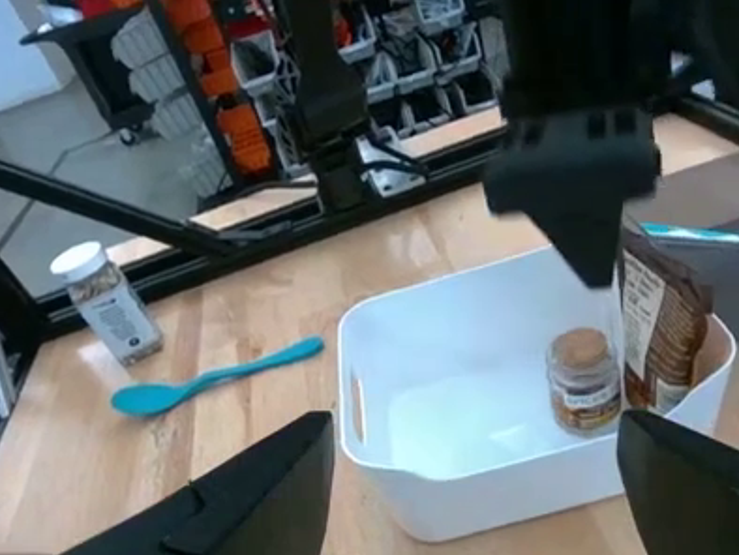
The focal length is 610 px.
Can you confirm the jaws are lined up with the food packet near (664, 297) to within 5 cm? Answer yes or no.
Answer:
No.
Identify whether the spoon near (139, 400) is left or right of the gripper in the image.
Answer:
I'm going with left.
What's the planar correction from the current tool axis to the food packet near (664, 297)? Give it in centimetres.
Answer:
Move 11 cm right and 3 cm down.
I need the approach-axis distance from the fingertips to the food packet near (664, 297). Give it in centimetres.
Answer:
About 18 cm, forward only.
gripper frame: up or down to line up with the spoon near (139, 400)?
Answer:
Shift down.
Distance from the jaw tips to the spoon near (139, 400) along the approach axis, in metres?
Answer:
Roughly 0.34 m.
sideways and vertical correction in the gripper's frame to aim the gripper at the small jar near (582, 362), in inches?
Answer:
You'd move 3 in right and 3 in down.
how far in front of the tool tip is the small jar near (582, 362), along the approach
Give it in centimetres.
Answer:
Roughly 21 cm.
